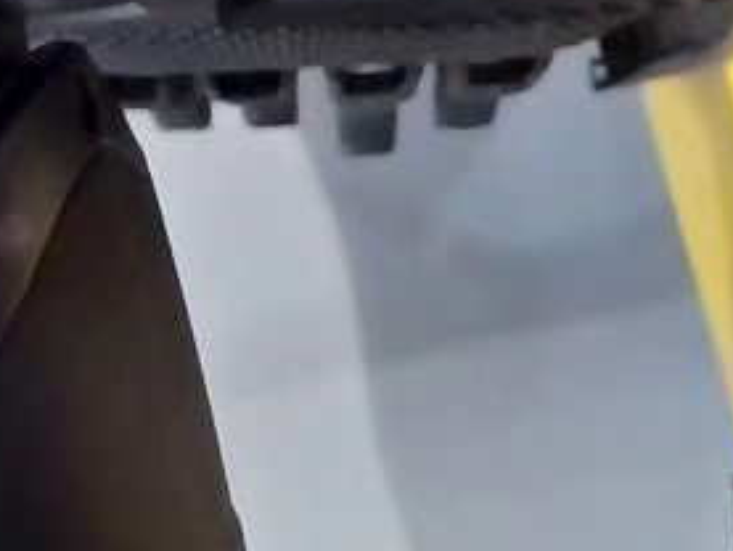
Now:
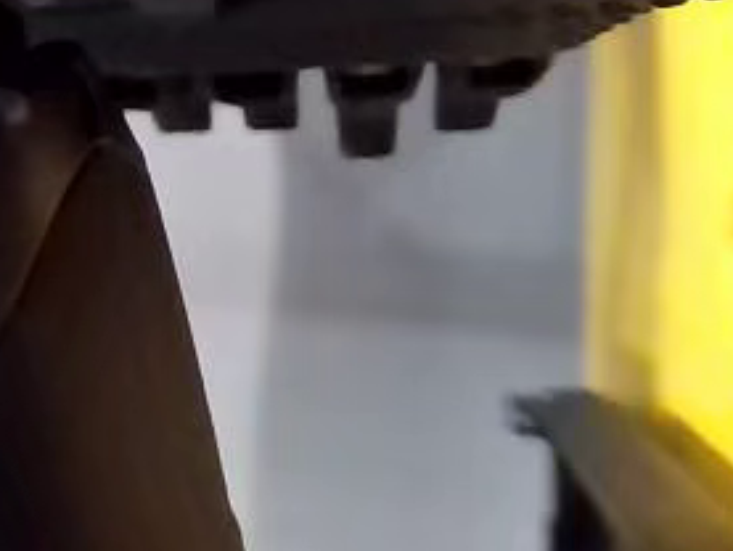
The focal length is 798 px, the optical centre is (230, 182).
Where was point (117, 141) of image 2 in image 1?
on the gripper
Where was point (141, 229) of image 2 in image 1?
on the gripper
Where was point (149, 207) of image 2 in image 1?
on the gripper
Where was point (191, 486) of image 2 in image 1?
on the gripper
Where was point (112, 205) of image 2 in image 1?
on the gripper
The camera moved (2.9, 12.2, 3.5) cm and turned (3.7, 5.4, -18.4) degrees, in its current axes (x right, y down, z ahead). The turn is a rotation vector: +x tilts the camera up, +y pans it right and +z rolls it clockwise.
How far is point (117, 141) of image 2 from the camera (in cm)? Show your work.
In image 1: it moves with the camera, so can't triangulate
Depth by eye ~ 7.1 cm
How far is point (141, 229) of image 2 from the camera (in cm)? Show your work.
In image 1: it moves with the camera, so can't triangulate
Depth by eye ~ 7.3 cm
